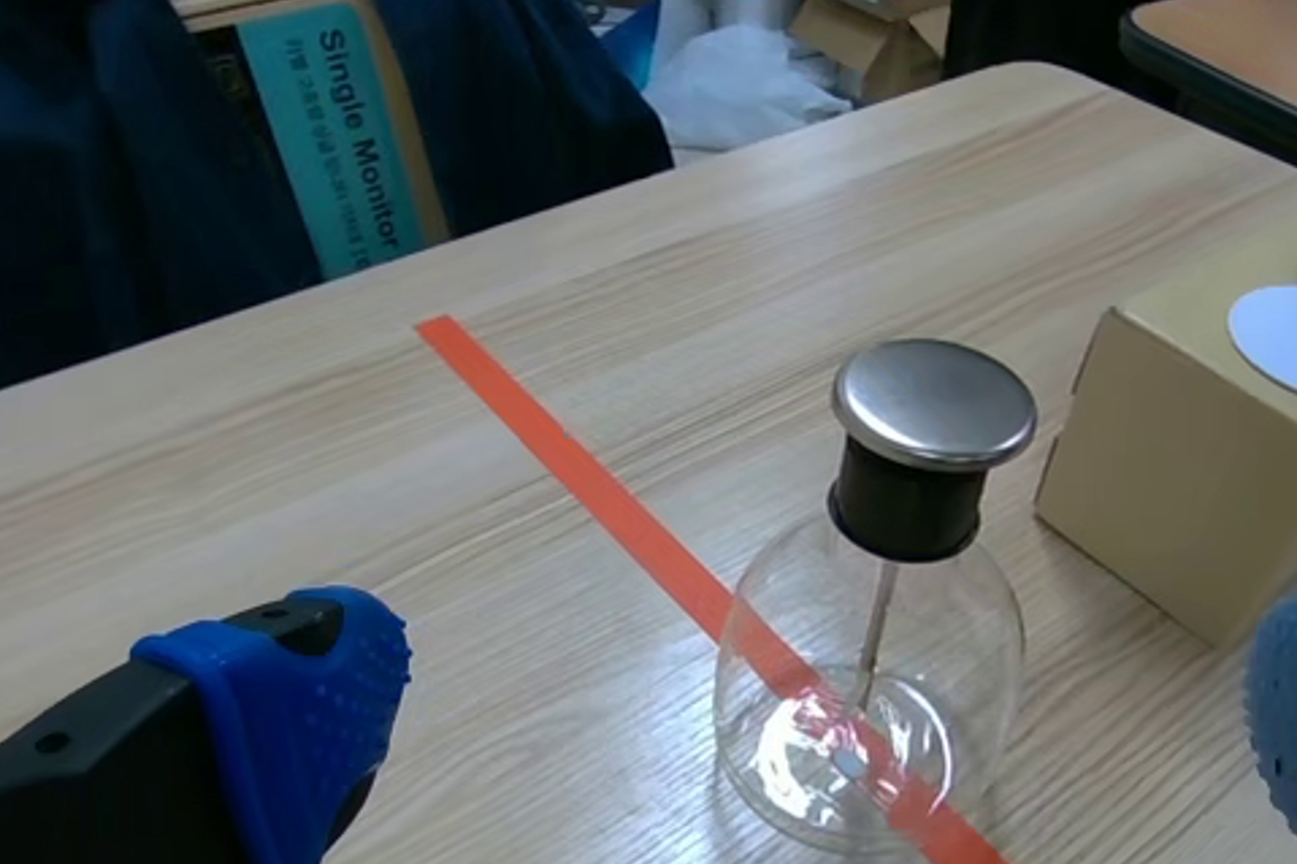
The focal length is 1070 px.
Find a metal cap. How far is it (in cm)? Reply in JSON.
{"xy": [932, 404], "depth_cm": 25.2}
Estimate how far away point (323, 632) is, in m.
0.096
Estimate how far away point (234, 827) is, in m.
0.088
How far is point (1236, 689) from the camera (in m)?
0.394
